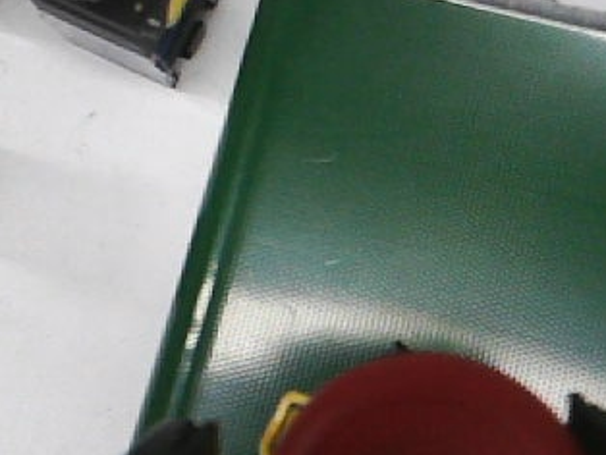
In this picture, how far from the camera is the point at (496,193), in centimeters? 18.4
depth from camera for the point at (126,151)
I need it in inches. 10.5
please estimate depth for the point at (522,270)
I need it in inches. 7.1
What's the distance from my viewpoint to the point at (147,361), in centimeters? 25.5
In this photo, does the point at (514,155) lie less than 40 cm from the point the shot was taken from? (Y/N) Y
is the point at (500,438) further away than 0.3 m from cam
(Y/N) N
